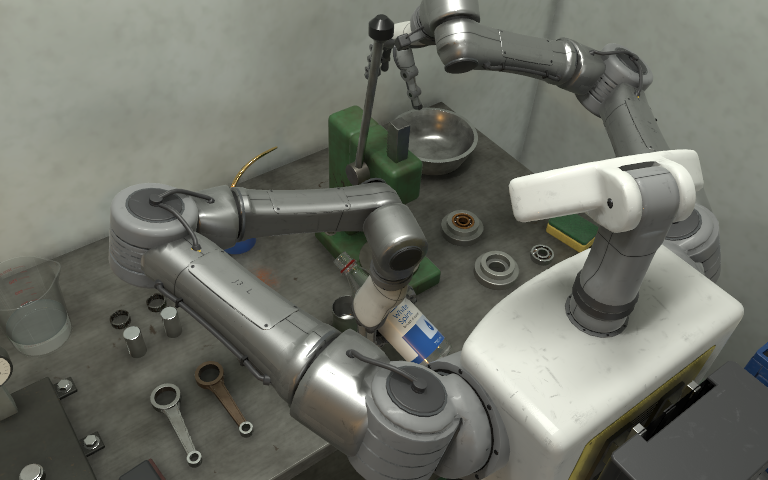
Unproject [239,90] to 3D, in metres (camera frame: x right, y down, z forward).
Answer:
(-0.293, -0.303, 1.424)

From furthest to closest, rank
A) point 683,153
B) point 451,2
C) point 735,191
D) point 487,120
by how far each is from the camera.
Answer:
point 487,120, point 735,191, point 451,2, point 683,153

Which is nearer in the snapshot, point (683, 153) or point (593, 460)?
point (683, 153)

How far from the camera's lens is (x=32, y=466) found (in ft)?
3.440

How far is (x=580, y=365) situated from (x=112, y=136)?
97.9cm

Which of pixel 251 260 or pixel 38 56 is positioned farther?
pixel 251 260

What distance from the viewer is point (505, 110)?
2042mm

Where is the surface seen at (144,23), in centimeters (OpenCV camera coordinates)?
(-41.4, -37.4, 121.5)

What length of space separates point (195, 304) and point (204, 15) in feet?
2.249

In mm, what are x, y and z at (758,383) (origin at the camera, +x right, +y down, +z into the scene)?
(400, 153, 750)

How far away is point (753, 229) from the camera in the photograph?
166.5cm

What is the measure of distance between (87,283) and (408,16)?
34.96 inches

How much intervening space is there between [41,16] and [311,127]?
635 mm

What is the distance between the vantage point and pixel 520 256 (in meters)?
1.454

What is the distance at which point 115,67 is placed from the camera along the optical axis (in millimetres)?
1233

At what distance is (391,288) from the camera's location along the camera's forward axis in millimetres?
1038

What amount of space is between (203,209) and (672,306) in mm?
566

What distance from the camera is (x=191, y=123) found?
4.604 ft

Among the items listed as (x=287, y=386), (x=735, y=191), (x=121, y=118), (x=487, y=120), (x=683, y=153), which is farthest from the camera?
(x=487, y=120)

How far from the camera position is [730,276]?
5.821 ft

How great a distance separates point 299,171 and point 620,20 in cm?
87.7

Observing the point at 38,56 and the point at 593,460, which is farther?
the point at 38,56

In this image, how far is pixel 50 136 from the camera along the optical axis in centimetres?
123.9
